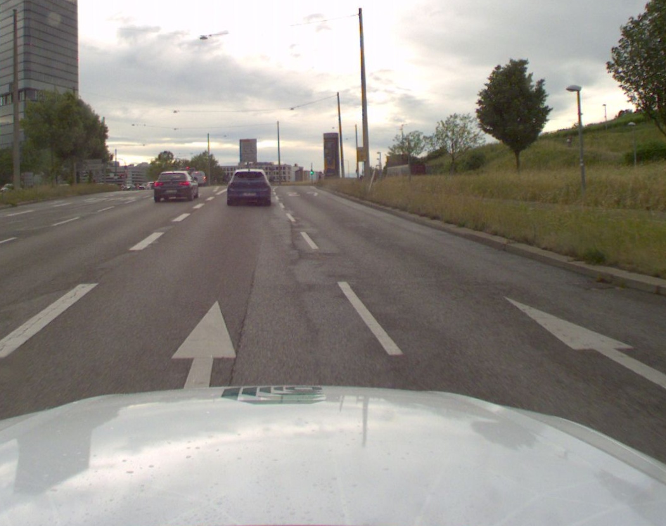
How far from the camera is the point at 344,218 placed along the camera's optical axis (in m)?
16.8

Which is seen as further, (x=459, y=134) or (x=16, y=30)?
(x=459, y=134)

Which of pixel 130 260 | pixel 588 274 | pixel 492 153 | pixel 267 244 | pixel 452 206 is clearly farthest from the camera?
pixel 492 153

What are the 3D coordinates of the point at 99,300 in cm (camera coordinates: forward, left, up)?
(668, 260, -41)

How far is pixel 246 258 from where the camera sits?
9590 mm

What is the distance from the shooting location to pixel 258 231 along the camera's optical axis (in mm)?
13409

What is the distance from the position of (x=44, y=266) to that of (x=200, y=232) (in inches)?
176

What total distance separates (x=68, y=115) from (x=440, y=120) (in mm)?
29376

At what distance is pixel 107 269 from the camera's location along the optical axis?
8.53 m

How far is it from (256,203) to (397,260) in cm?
1512

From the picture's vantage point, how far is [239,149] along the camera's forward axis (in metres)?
73.4

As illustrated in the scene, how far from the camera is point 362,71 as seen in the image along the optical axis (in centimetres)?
3788

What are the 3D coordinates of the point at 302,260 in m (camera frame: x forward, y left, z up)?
(9.41, 0.51, 0.07)

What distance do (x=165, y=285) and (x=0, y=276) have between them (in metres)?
2.66

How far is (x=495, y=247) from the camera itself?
439 inches

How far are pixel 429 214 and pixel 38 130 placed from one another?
4009 centimetres

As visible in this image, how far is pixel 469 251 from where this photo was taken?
10.4 metres

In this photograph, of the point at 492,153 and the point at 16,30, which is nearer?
the point at 16,30

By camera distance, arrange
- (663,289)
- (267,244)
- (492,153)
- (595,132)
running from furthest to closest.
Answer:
(492,153)
(595,132)
(267,244)
(663,289)

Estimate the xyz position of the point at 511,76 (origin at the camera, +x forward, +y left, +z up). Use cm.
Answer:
(3516, -999, 1052)

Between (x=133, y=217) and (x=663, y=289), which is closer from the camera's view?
(x=663, y=289)

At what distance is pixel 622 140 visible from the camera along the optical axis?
65.9 m

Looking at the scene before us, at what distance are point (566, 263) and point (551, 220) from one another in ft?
7.61
